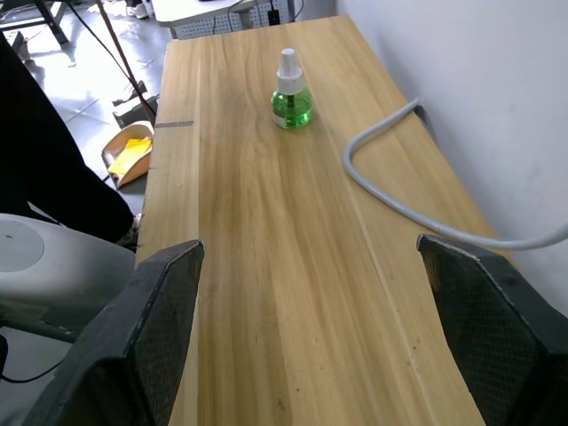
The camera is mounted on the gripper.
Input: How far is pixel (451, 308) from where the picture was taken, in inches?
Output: Its depth is about 3.4 in.
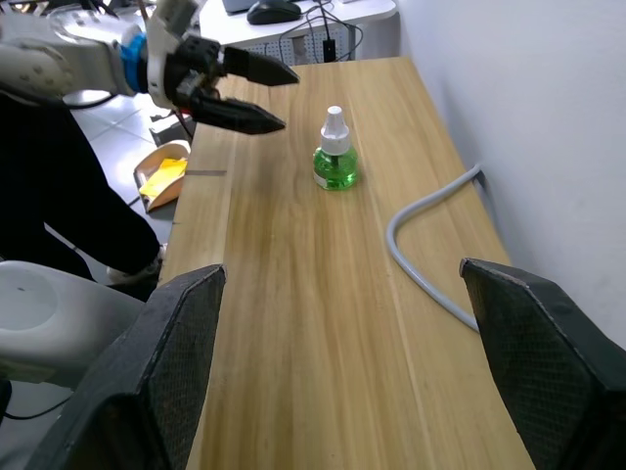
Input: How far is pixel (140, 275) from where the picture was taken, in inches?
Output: Its depth is about 42.4 in.
